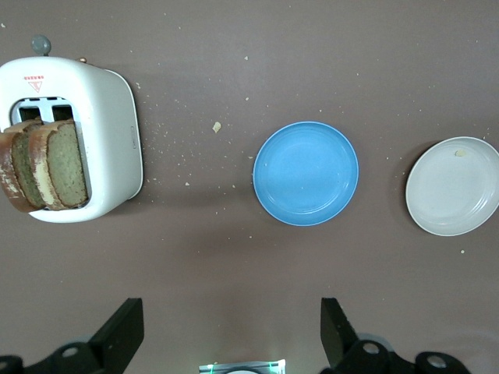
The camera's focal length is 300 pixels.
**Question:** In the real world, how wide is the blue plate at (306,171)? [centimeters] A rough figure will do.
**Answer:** 20 cm.

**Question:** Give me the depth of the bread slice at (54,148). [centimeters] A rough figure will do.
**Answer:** 35 cm.

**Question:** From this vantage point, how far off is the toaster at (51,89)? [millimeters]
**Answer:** 384 mm.

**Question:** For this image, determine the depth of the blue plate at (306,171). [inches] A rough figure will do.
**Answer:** 23 in.

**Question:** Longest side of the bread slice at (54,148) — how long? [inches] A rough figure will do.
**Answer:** 4 in.

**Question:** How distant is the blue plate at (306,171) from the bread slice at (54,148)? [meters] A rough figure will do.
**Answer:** 0.41 m.

